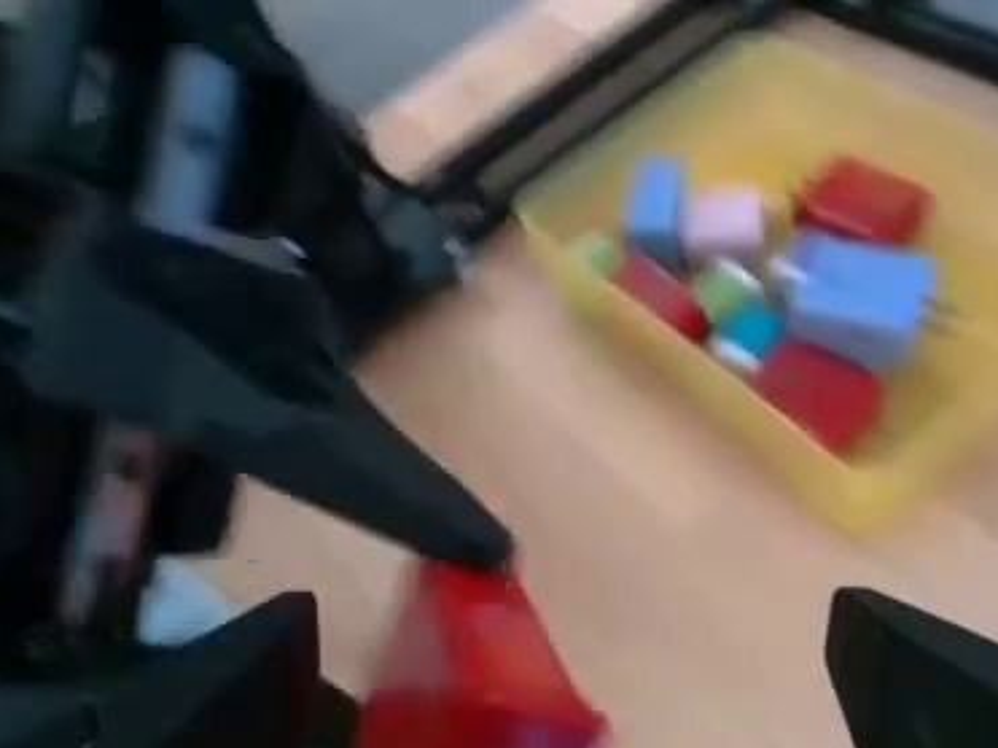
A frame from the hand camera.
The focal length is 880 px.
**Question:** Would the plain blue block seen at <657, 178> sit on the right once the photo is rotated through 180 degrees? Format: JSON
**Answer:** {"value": "no"}

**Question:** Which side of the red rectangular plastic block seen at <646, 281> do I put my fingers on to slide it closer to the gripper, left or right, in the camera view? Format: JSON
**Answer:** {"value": "right"}

